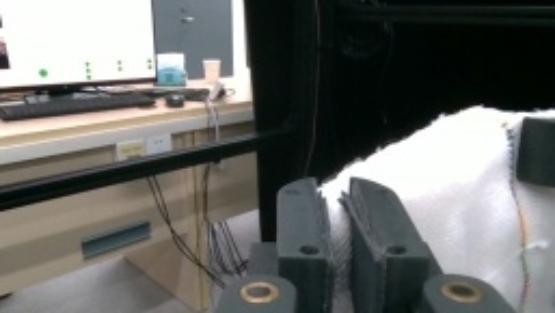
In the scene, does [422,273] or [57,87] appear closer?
[422,273]

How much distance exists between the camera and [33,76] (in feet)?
4.82

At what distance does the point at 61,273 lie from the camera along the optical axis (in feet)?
4.31

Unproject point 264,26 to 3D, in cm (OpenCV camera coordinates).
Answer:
(-3.3, -33.6, 125.4)

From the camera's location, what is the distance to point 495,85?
43.07 inches

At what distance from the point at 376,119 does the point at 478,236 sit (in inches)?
48.46

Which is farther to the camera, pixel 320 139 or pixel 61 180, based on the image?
pixel 320 139

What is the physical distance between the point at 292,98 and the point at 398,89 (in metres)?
0.29

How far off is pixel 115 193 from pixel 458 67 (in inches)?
39.23

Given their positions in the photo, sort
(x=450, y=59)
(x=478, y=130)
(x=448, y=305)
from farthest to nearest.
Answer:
(x=450, y=59) → (x=478, y=130) → (x=448, y=305)

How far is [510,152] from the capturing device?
16.7 cm

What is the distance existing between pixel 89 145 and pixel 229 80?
0.86 m

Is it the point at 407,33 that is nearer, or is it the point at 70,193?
the point at 70,193

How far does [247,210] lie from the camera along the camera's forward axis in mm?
1713

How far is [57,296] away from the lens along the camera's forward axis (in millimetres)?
1771

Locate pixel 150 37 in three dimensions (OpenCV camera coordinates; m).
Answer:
(-0.435, -0.404, 1.648)

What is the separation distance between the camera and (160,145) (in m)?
1.41

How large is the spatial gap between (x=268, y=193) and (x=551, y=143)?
124.4cm

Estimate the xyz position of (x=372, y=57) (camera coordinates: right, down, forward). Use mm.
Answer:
(266, -275, 1327)

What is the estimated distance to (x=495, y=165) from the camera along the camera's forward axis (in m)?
0.17

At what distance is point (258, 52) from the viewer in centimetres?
127.0

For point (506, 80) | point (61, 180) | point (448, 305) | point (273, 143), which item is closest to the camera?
point (448, 305)

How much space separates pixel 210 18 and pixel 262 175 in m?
4.07
